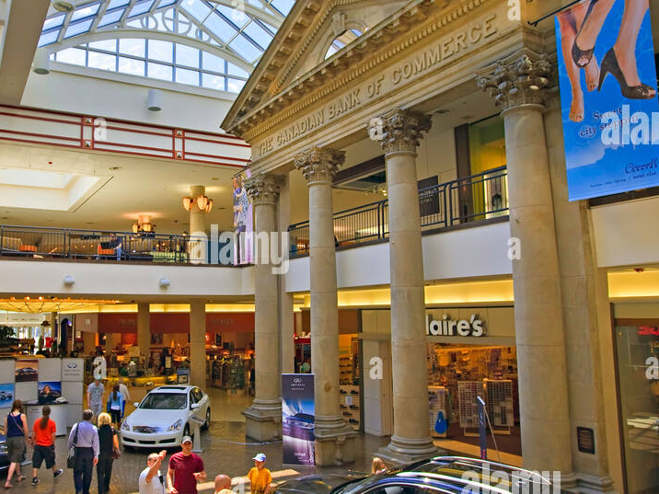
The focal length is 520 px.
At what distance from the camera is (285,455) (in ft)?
37.5

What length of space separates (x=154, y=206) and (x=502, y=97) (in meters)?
19.9

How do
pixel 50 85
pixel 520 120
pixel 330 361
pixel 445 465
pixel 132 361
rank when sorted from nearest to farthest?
pixel 445 465, pixel 520 120, pixel 330 361, pixel 50 85, pixel 132 361

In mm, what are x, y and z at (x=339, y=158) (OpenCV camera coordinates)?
(127, -2286, 14261)

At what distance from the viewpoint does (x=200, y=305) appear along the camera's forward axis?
21.5m

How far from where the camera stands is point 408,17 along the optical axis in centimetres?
1129

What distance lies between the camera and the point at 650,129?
801cm

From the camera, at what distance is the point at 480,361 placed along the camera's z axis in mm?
14868

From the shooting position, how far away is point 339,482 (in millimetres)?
7343

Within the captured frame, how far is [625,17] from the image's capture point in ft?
27.4

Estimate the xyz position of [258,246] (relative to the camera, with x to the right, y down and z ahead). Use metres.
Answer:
(-2.26, 0.00, 15.72)

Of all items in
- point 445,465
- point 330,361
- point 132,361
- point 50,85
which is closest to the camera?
point 445,465

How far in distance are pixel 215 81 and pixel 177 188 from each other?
4.78 m

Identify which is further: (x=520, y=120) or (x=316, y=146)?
(x=316, y=146)

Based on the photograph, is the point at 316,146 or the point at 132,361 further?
the point at 132,361

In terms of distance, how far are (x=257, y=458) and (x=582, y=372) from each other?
5.57 meters

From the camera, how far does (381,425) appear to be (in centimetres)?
1496

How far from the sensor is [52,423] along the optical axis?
9184 millimetres

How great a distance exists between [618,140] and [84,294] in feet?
49.1

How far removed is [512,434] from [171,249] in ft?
51.0

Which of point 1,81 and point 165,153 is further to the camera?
point 165,153

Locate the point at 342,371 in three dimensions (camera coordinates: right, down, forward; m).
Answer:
(0.40, 4.98, 20.63)

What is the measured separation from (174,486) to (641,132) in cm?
790
